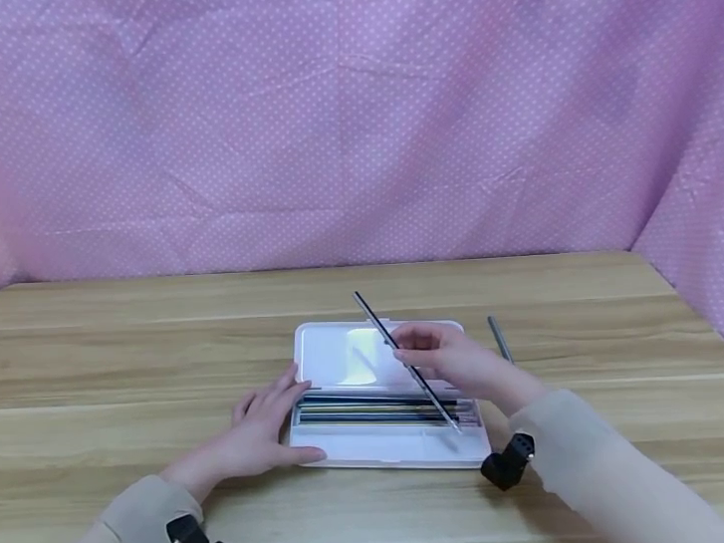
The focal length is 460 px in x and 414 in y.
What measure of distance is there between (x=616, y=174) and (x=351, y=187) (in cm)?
37.0

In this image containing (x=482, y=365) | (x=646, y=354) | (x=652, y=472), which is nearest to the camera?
(x=652, y=472)

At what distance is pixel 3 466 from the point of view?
1.463 feet

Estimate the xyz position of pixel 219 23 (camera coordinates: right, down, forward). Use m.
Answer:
(-0.167, -0.323, 0.526)

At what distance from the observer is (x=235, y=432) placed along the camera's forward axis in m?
0.43

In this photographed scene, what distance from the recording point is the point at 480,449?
48.5 centimetres

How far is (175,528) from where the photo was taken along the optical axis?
0.36 meters

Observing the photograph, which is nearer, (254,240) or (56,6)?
(56,6)

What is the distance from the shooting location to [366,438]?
482 millimetres

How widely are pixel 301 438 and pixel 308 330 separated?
0.14 m

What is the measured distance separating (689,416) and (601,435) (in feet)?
0.77

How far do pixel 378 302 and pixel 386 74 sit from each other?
32.5 centimetres

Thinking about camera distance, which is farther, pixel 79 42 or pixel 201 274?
pixel 201 274

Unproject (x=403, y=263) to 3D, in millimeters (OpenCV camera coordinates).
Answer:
(64, -14, 753)

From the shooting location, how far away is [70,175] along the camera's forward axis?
595 mm

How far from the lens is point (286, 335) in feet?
1.99

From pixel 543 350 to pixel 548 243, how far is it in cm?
23.0

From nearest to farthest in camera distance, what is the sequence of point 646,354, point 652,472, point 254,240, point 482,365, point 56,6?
point 652,472 → point 482,365 → point 56,6 → point 646,354 → point 254,240

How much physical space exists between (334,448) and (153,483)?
172mm

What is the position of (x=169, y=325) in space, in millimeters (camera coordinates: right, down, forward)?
(-265, 83, 610)

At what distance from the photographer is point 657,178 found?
0.71 meters

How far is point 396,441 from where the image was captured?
18.99 inches

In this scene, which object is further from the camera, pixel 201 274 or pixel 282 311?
pixel 201 274
